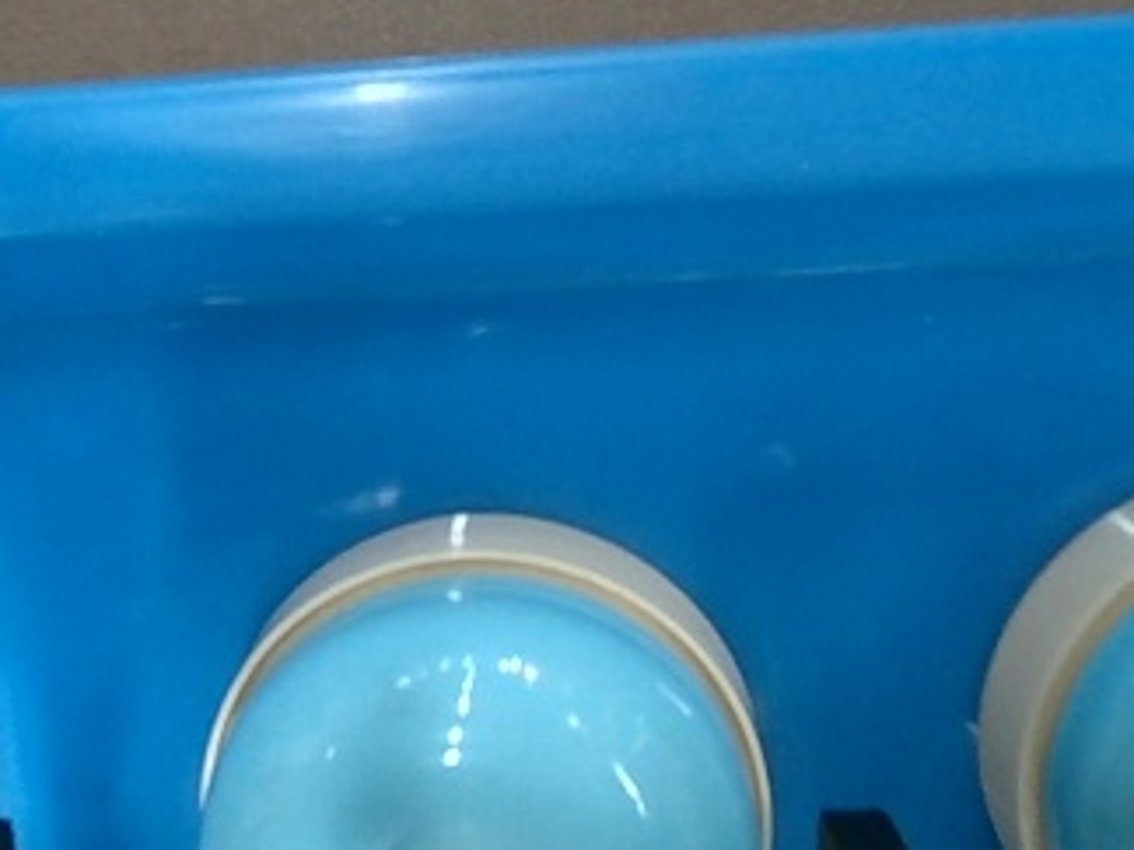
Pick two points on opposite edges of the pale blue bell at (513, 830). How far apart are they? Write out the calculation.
Actual size ≈ 5.7 cm
Edge pixels: (201, 830), (771, 830)
Size in the image = 771 − 201 = 570 px
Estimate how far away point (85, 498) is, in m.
0.160
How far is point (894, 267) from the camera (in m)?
0.152
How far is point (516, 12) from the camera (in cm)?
15.2
